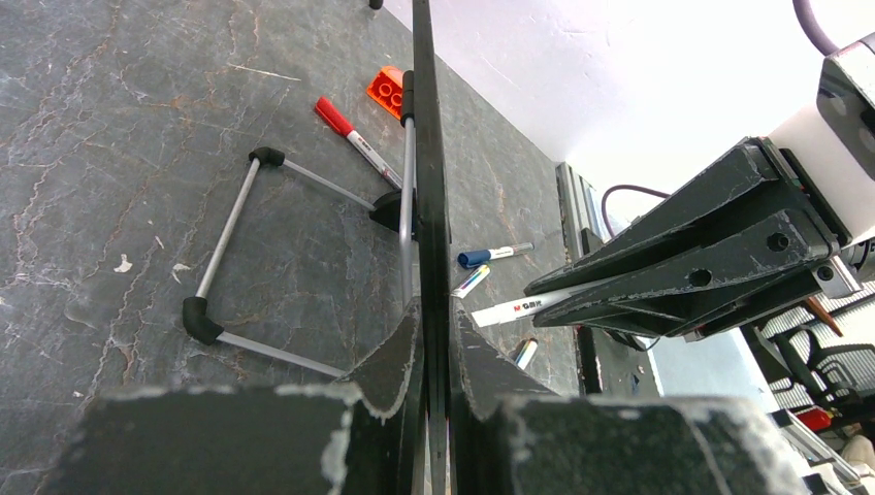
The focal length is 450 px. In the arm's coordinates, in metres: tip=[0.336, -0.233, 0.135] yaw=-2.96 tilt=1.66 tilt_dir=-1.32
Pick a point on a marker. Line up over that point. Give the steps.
Marker: at (472, 258)
Going straight down, the gripper lands at: (287, 437)
Gap right in the picture ~ 0.126 m
Gap up in the picture ~ 0.195 m
Picture right, in the arm's axes = (cos(yaw), sin(yaw)) = (cos(-2.96), sin(-2.96)) = (-0.984, -0.181)
Picture up, in the arm's axes = (-sin(yaw), cos(yaw)) = (0.181, -0.984)
Move = gap right * picture right + gap up * picture up = 0.126 * (-0.984, -0.181) + 0.195 * (0.181, -0.984) = (-0.089, -0.215) m
Goal = tip + move = (0.336, -0.233) + (-0.089, -0.215) = (0.247, -0.448) m
Distance to move = sqrt((-0.089)**2 + (-0.215)**2) = 0.233 m
Already lined up (within 0.02 m)? 0.233 >= 0.02, so no
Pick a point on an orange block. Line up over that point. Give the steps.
Orange block: at (384, 90)
Going straight down, the gripper lands at: (287, 437)
Gap right in the picture ~ 0.006 m
Gap up in the picture ~ 0.371 m
Picture right, in the arm's axes = (cos(yaw), sin(yaw)) = (cos(-2.96), sin(-2.96)) = (-0.984, -0.181)
Picture up, in the arm's axes = (-sin(yaw), cos(yaw)) = (0.181, -0.984)
Move = gap right * picture right + gap up * picture up = 0.006 * (-0.984, -0.181) + 0.371 * (0.181, -0.984) = (0.061, -0.366) m
Goal = tip + move = (0.336, -0.233) + (0.061, -0.366) = (0.397, -0.599) m
Distance to move = sqrt(0.061**2 + (-0.366)**2) = 0.371 m
Already lined up (within 0.02 m)? 0.371 >= 0.02, so no
